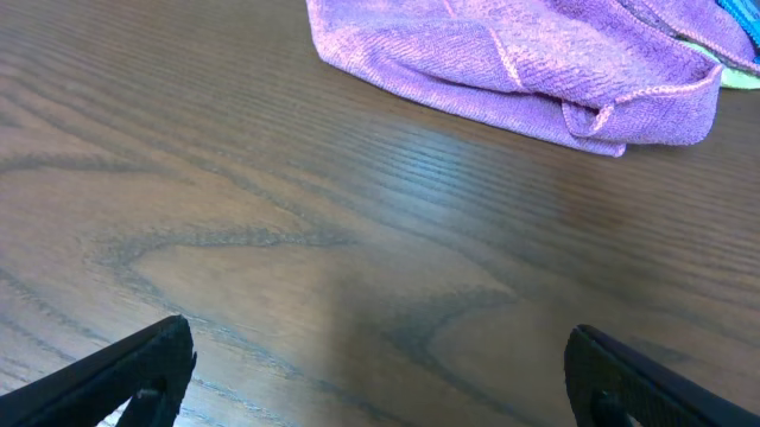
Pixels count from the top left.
Q1. lateral/vertical alignment correction for the green cloth at (738, 78)
Report lengths in centimetres.
A1. 22.3 centimetres to the right, then 4.8 centimetres up

Q2. In this image, how far are the gripper's fingertips from the purple microfibre cloth at (568, 71) (centimetres)?
A2. 17.0 centimetres

Q3. Along the approach direction, how far must the gripper still advance to reach the green cloth at (738, 78) (centimetres)?
A3. 18.1 centimetres

